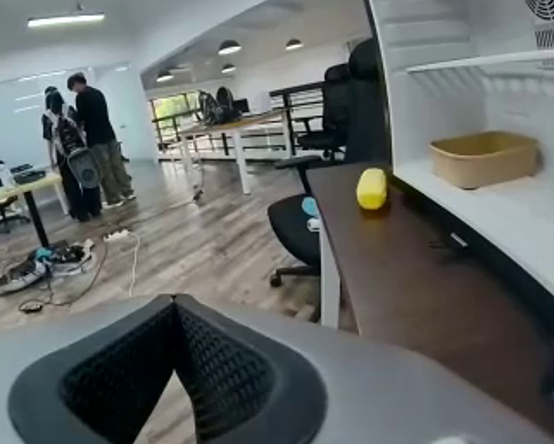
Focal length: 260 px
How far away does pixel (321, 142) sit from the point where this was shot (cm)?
265.4 cm
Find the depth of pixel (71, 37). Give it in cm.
282.7 cm
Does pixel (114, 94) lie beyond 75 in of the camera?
yes
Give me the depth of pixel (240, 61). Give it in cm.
433.8 cm
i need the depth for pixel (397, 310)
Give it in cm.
28.9 cm
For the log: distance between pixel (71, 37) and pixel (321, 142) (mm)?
4583 mm
